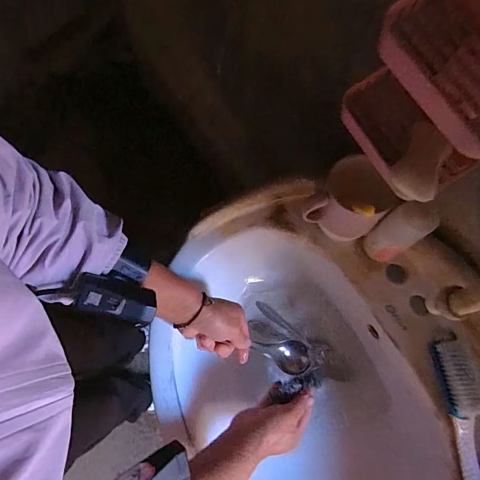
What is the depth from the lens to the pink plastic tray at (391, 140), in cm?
33.3
